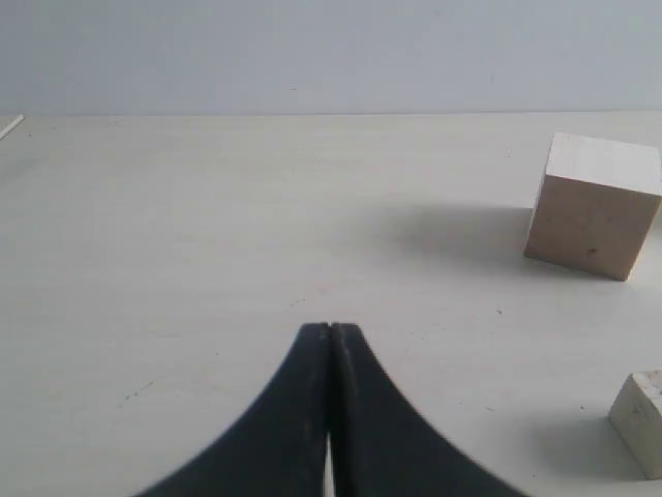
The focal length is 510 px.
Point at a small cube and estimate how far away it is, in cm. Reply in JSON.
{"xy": [635, 414], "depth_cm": 27.1}
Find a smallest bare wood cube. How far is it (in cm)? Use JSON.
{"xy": [601, 186], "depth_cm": 37.0}
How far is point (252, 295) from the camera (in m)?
0.386
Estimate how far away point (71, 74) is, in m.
0.630
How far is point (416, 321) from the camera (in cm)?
36.1
